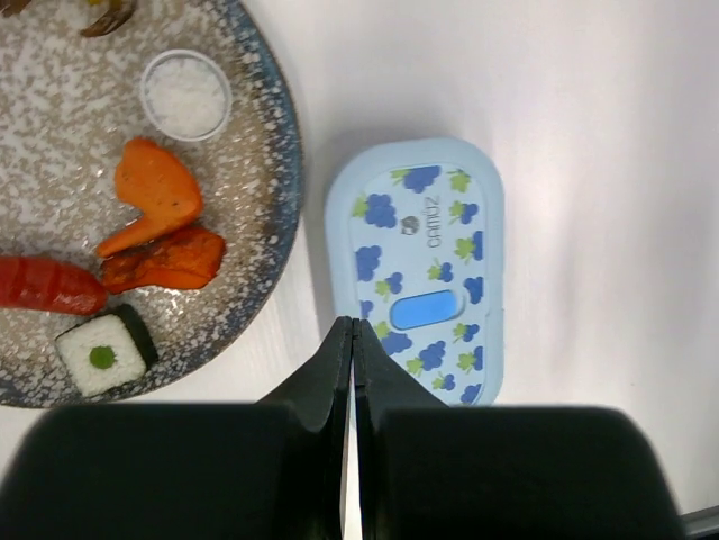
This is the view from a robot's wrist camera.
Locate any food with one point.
x=157, y=197
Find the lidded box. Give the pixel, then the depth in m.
x=416, y=270, 0.245 m
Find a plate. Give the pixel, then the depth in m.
x=287, y=135, 0.239 m
